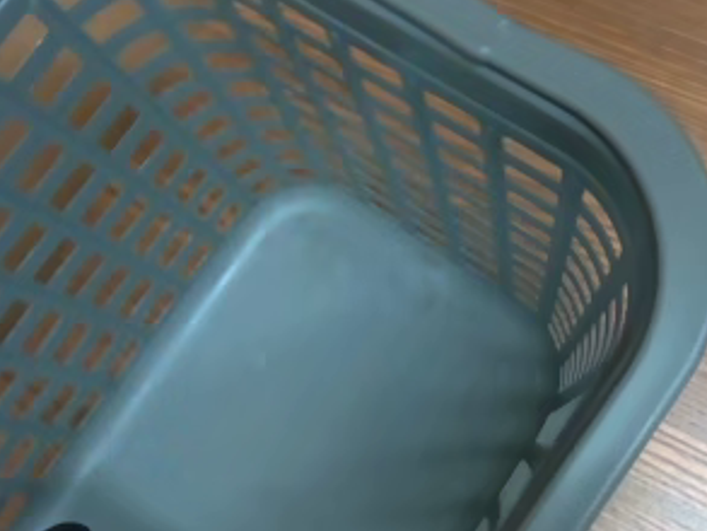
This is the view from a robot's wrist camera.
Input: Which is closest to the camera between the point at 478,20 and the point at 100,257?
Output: The point at 478,20 is nearer.
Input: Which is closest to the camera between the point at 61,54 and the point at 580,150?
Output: The point at 580,150 is nearer.
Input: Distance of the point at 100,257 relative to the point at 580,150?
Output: Best guess: 30.1cm.
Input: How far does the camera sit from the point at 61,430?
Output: That's 49.5cm.
